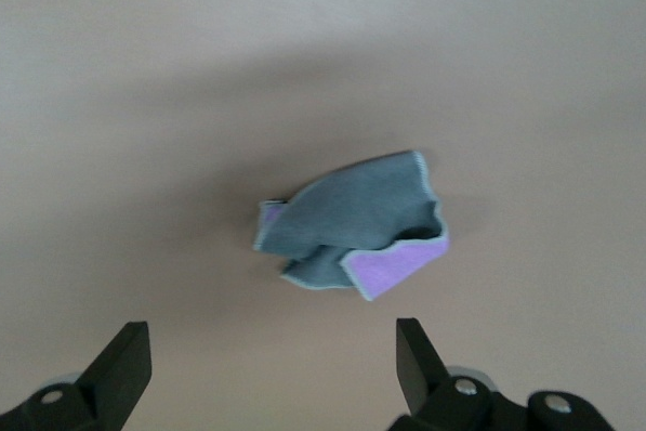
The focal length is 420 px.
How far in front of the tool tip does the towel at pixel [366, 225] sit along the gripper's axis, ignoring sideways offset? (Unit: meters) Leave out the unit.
0.228
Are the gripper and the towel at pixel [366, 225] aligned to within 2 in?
no
